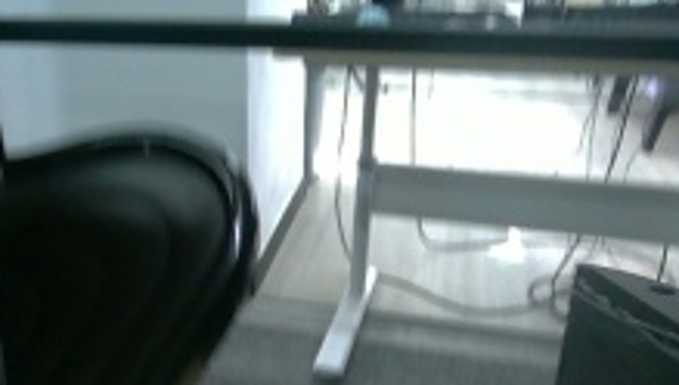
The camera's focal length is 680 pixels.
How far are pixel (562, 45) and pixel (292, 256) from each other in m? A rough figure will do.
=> 1.3 m
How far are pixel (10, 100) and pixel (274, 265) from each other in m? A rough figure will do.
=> 0.9 m
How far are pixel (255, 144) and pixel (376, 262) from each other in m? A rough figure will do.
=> 0.6 m
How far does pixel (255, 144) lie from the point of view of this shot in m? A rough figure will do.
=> 1.8 m
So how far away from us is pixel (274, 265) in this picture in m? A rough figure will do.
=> 2.0 m
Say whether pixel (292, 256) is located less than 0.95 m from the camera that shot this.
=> nope
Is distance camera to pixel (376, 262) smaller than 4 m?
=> yep
